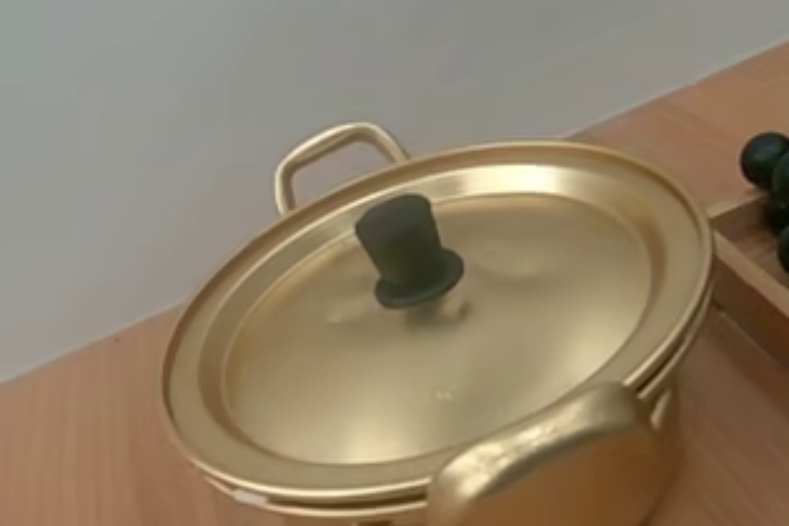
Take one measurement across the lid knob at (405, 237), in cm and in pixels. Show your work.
Physical size ≈ 3.2 cm
Edges: (393, 196), (426, 302)
Apparent size = √((426 − 393)² + (302 − 196)²) = 111 px
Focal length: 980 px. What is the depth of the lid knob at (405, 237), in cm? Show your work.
Depth = focal length × physical size ÷ apparent size = 980 × 3.2 ÷ 111 = 28.3 cm
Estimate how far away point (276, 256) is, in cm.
34.4
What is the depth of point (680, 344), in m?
0.240
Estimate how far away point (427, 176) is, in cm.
35.2
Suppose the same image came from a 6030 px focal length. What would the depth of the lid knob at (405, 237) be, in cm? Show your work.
Depth = focal length × physical size ÷ apparent size = 6030 × 3.2 ÷ 111 = 173.8 cm
